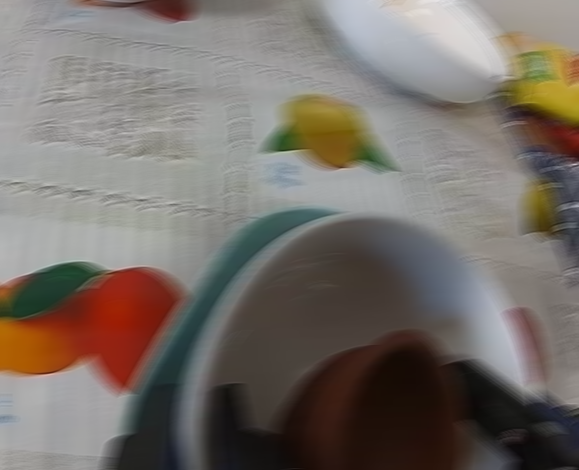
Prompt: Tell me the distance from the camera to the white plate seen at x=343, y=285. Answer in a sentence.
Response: The white plate seen at x=343, y=285 sits 0.138 meters from the camera.

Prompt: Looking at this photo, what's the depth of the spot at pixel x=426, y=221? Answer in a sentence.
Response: The camera sees the spot at pixel x=426, y=221 at a depth of 0.262 meters.

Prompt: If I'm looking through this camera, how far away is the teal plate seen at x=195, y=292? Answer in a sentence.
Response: The distance between the lens and the teal plate seen at x=195, y=292 is 0.132 meters.

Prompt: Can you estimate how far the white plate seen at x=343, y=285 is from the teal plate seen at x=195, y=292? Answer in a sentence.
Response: The direct distance between the teal plate seen at x=195, y=292 and the white plate seen at x=343, y=285 works out to 0.047 meters.

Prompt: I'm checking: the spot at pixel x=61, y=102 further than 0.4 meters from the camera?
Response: No.

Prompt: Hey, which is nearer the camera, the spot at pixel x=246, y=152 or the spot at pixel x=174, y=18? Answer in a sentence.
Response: Of the spot at pixel x=246, y=152 and the spot at pixel x=174, y=18, the lower depth value goes to the spot at pixel x=246, y=152.

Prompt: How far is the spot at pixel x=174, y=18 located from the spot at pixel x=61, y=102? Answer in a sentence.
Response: Going straight from the spot at pixel x=174, y=18 to the spot at pixel x=61, y=102 covers 0.115 meters.

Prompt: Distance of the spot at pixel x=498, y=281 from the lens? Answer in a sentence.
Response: The camera is separated from the spot at pixel x=498, y=281 by 0.273 meters.

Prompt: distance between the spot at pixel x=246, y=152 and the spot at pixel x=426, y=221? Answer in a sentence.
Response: The 3D distance between the spot at pixel x=246, y=152 and the spot at pixel x=426, y=221 comes to 0.120 meters.

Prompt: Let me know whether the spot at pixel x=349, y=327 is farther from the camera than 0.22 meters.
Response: No.

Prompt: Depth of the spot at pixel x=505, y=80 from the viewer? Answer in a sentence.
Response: In this image, the depth of the spot at pixel x=505, y=80 is roughly 0.288 meters.

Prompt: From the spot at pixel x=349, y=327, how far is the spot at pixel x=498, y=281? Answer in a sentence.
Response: The actual distance between the spot at pixel x=349, y=327 and the spot at pixel x=498, y=281 is close to 0.180 meters.

